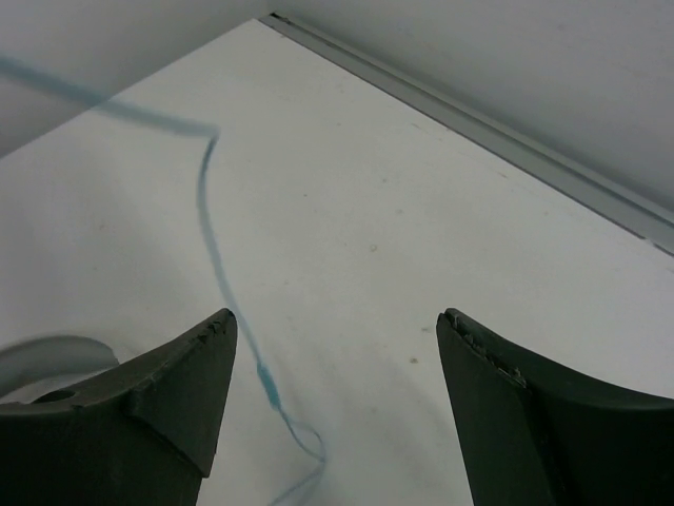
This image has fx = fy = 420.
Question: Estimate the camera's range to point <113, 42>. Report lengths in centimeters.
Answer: 64.1

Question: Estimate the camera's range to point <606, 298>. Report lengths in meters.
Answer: 0.309

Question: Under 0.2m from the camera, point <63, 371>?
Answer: no

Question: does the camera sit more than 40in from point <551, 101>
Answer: no

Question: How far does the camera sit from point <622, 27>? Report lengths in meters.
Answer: 0.325

